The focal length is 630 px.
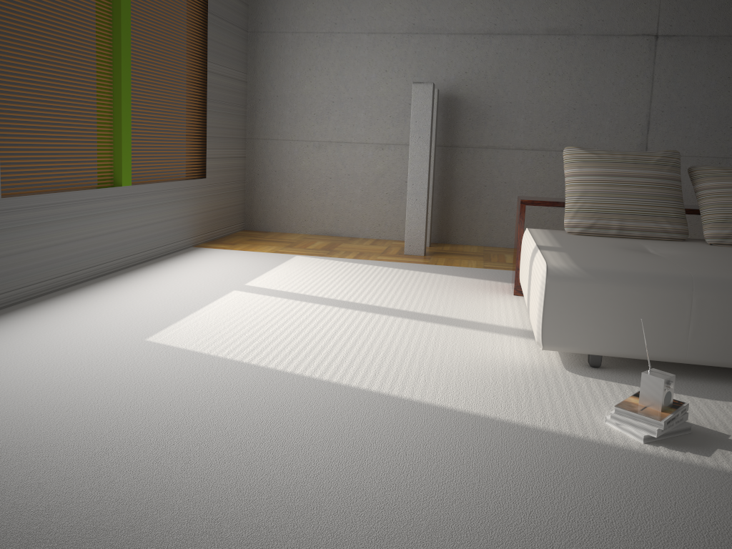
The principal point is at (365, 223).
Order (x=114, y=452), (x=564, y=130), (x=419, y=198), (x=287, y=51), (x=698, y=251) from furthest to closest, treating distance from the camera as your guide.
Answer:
(x=287, y=51)
(x=564, y=130)
(x=419, y=198)
(x=698, y=251)
(x=114, y=452)

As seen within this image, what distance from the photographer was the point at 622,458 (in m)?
2.23

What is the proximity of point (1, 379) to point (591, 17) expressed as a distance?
244 inches

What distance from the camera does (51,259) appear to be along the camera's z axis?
165 inches

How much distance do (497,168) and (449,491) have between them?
5328 mm

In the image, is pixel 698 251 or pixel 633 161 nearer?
pixel 698 251

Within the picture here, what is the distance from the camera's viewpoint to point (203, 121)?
6.48 metres

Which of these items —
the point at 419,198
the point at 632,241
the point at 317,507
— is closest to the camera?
the point at 317,507

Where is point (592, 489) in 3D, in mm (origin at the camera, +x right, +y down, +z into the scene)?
(725, 847, 2017)

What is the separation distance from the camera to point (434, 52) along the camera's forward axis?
6.94 m

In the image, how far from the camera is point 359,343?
11.2 ft

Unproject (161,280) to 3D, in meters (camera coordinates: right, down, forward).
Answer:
(-1.52, 0.42, 4.71)

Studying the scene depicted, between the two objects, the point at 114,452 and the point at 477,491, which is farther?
the point at 114,452

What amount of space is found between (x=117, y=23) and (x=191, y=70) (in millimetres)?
1658

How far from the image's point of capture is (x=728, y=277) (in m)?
2.98

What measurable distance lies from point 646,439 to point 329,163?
17.6 ft

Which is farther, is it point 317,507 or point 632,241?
point 632,241

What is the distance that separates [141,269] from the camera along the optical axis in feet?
16.7

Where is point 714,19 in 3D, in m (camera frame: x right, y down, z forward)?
(3.53, -2.07, 6.40)

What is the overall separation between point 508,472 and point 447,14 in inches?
225

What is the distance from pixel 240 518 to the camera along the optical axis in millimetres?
1783

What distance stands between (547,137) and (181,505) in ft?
19.2

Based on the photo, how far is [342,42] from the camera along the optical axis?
7.11 m
